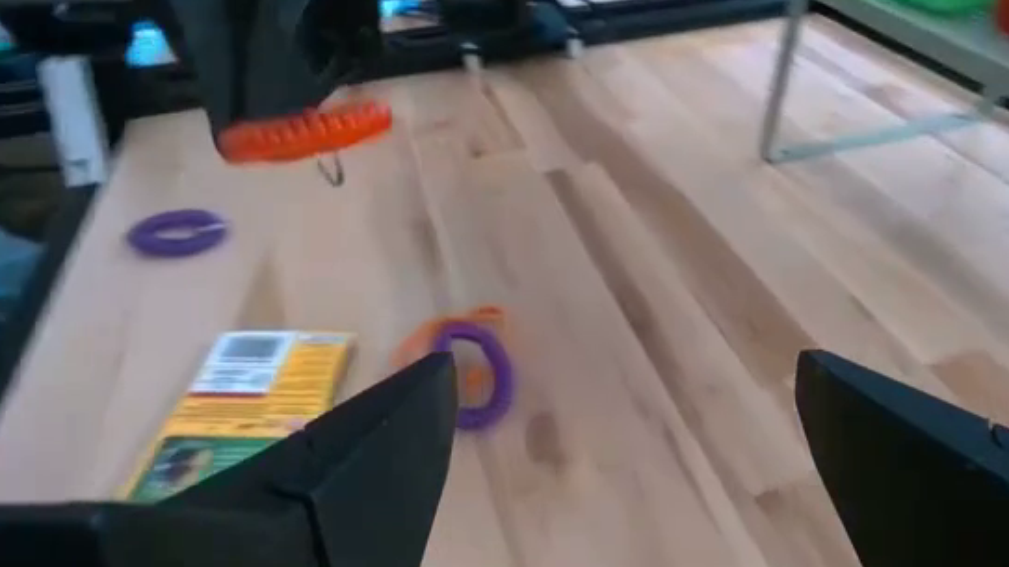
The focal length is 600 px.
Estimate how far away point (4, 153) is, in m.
0.508
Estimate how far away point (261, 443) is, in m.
0.267
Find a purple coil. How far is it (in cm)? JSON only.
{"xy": [478, 417], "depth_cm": 28.0}
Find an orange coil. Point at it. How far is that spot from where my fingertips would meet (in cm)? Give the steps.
Where the fingertips would meet: at (642, 367), depth: about 10.9 cm
Orange coil: at (292, 138), depth: about 15.4 cm
Forward = object depth - fingertip depth = 15.4 - 10.9 = 4.5 cm
Right of the fingertips: about -8.5 cm
Down from the fingertips: about -5.1 cm
Straight-line distance = sqrt(forward^2 + right^2 + down^2) = sqrt(4.5^2 + (-8.5)^2 + (-5.1)^2) = 10.9 cm
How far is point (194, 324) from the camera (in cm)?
33.7
